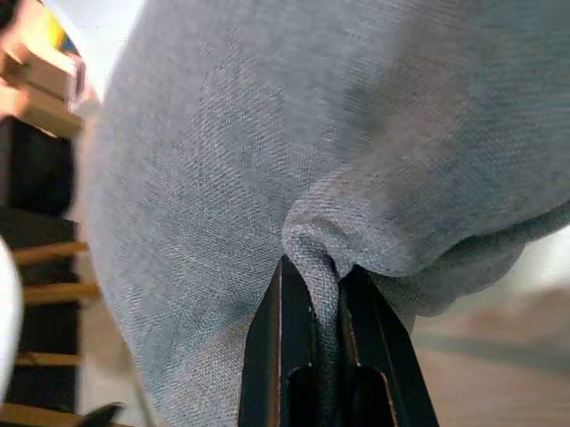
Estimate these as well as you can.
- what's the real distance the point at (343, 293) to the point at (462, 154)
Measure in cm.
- 3.6 cm.
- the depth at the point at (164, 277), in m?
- 0.119 m.
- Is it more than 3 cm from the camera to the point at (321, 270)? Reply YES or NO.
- YES.
